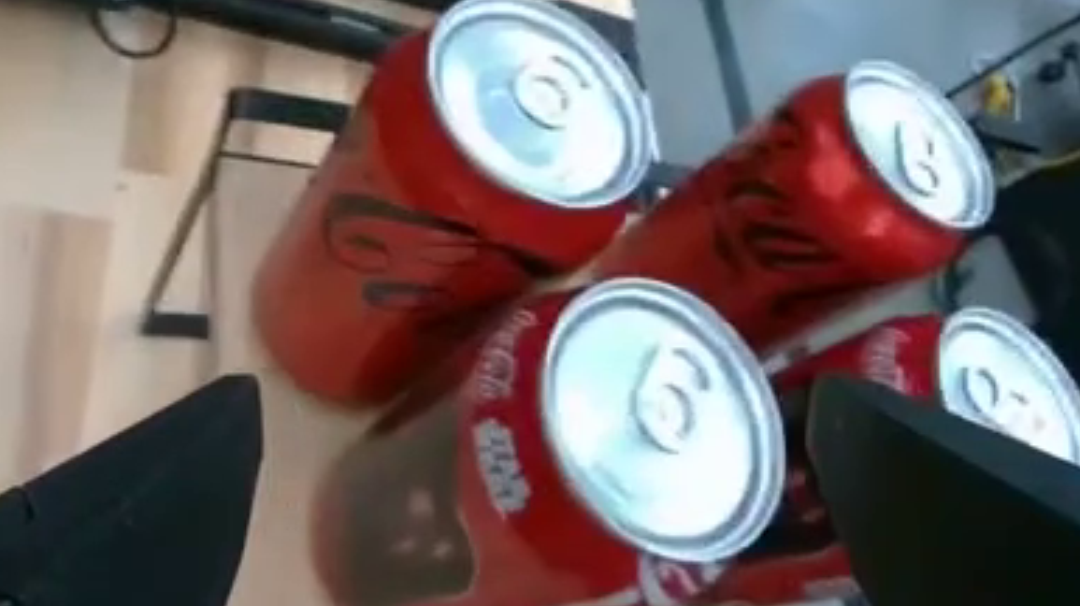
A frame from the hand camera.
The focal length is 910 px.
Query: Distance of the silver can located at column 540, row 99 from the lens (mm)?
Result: 193
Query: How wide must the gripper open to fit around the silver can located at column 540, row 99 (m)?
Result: 0.054
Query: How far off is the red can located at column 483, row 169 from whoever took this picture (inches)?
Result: 7.0
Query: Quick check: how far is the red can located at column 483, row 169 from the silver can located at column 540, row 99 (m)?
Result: 0.025
